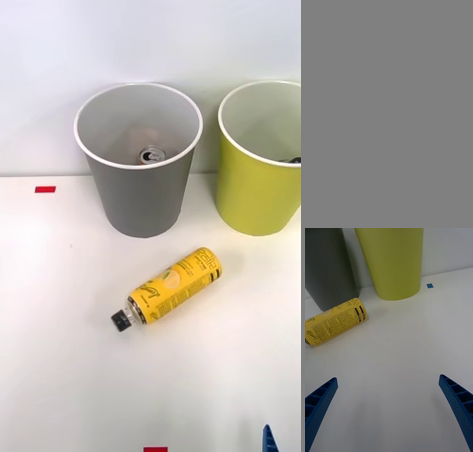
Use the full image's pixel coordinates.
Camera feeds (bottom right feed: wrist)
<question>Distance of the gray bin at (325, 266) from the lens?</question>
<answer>Approximately 37.9 centimetres</answer>
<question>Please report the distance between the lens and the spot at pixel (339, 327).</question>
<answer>Approximately 34.5 centimetres</answer>
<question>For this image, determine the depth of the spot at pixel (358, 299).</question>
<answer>Approximately 36.2 centimetres</answer>
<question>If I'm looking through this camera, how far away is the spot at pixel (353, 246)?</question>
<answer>Approximately 49.3 centimetres</answer>
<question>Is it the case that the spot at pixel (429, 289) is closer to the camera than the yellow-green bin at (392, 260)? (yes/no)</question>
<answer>No</answer>
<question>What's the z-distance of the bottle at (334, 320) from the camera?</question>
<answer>Approximately 33.3 centimetres</answer>
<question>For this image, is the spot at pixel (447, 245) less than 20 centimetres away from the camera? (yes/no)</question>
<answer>No</answer>
